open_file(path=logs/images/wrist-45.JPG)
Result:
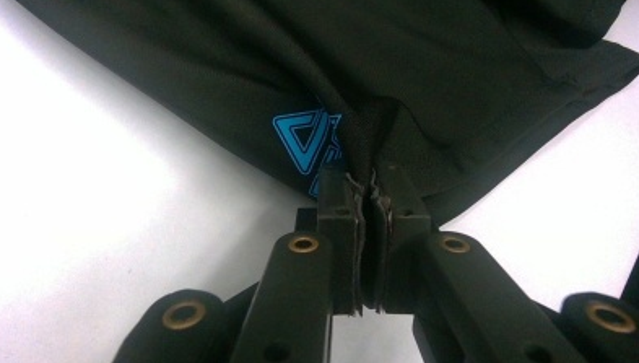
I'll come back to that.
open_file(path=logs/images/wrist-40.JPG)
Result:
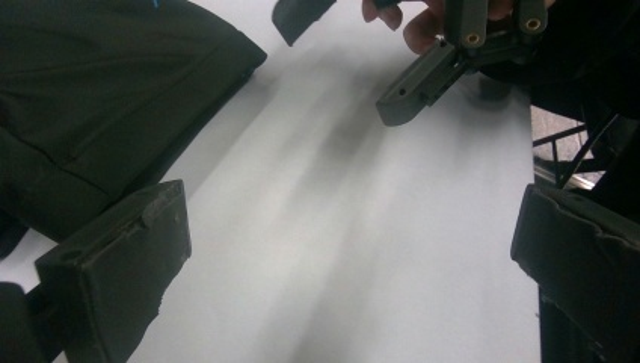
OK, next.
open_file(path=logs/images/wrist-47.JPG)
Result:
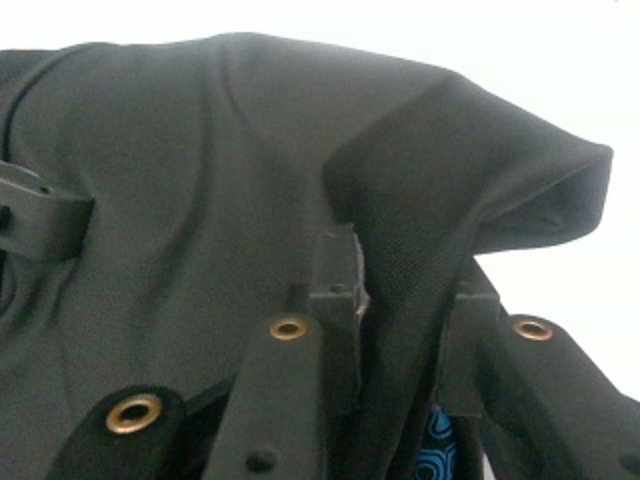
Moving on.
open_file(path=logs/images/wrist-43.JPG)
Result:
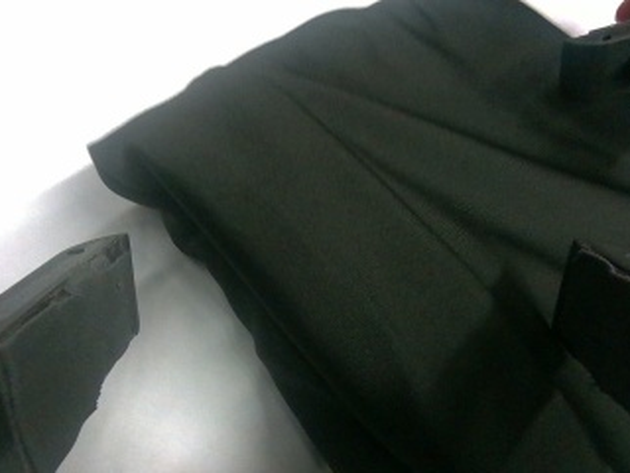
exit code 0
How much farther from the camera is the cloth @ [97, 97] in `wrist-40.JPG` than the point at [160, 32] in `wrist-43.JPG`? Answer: 3.3 centimetres
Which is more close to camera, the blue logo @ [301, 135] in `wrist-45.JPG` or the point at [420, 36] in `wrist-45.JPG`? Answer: the blue logo @ [301, 135] in `wrist-45.JPG`
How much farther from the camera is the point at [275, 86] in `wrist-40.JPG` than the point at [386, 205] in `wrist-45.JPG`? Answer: 16.2 centimetres
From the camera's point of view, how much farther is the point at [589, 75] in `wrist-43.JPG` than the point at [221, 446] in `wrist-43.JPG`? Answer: 5.5 centimetres
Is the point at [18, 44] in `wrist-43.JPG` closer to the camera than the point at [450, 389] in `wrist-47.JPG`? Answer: nope
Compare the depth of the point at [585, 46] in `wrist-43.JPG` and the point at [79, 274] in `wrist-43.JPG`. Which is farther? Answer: the point at [585, 46] in `wrist-43.JPG`
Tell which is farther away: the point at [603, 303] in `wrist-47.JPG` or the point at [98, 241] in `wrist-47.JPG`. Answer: the point at [603, 303] in `wrist-47.JPG`
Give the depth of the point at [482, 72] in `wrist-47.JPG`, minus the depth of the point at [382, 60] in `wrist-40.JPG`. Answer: -6.7 centimetres
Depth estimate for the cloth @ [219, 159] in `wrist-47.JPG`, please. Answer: 10.9 centimetres
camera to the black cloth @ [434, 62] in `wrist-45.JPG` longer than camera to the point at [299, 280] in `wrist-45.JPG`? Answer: yep
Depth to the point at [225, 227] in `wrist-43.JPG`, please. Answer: 7.7 centimetres
